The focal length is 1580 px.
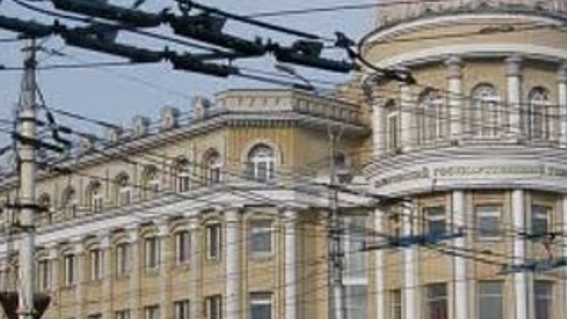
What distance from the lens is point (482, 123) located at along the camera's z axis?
5717 centimetres

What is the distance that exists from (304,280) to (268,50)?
4558 cm

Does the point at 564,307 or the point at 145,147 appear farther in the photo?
the point at 145,147

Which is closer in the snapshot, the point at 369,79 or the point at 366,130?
the point at 369,79

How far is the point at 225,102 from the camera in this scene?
63388 millimetres

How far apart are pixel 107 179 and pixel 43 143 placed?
45631 mm

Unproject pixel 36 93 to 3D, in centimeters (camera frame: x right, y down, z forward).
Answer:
(-359, -96, 2348)

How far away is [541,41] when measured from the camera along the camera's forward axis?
2258 inches

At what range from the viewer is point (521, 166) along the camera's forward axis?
5608 centimetres

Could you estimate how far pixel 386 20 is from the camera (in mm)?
60206

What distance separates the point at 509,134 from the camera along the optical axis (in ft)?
187

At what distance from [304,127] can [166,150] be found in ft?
21.6

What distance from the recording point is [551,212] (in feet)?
187

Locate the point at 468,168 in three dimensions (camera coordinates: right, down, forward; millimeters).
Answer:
(6542, 309, 56001)

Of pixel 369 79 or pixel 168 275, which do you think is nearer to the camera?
pixel 369 79

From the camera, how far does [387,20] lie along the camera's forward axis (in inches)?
2361

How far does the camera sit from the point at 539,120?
5810cm

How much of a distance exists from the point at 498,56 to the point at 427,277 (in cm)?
842

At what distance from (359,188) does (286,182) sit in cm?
321

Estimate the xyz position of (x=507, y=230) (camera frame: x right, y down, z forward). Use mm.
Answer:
(7731, 2461, 54432)

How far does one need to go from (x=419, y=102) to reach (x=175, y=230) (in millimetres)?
12433
